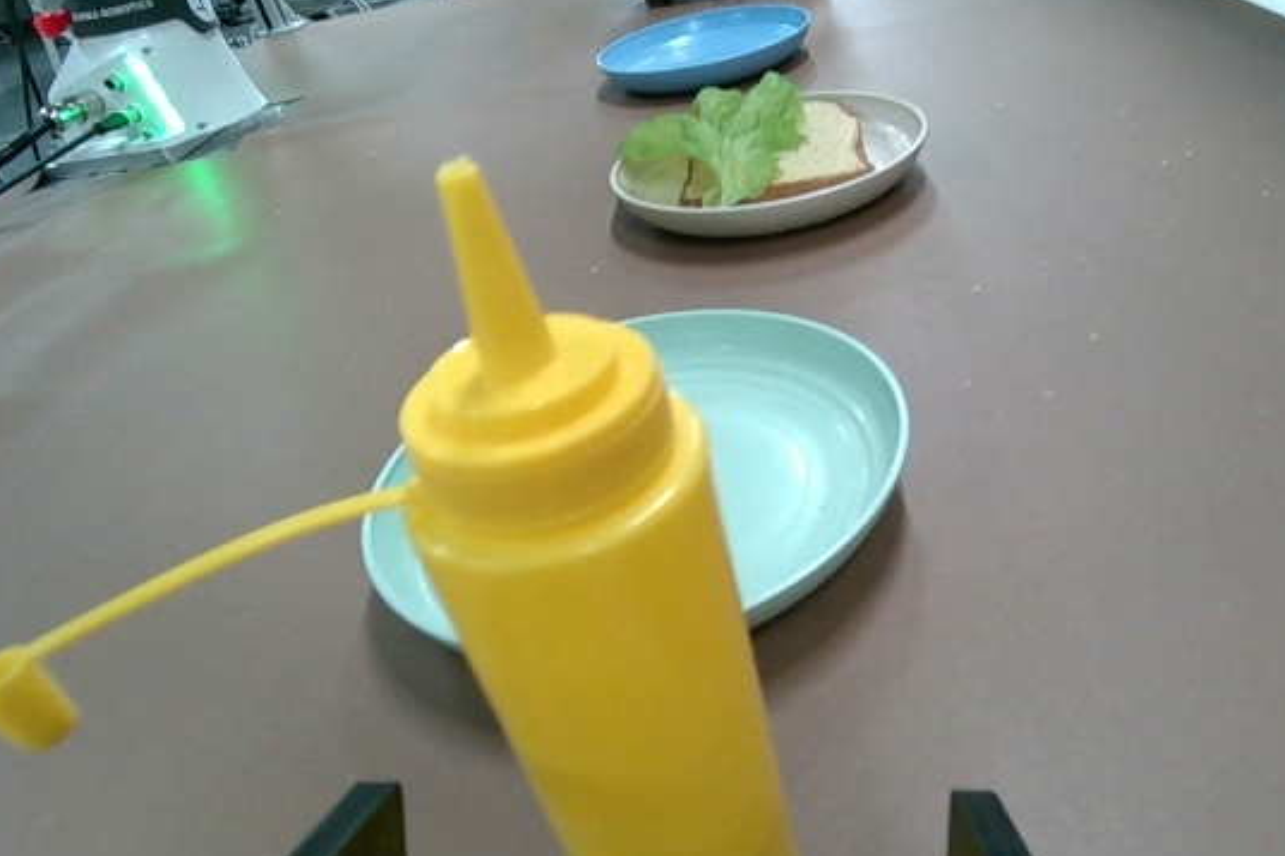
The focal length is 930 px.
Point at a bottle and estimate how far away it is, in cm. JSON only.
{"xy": [562, 509], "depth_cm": 12.1}
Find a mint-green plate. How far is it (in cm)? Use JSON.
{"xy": [801, 406], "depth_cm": 37.0}
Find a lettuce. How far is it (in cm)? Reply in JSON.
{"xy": [737, 133], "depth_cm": 57.9}
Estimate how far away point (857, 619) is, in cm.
28.7
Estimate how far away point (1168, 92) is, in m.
0.609
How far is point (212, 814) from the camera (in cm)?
26.8
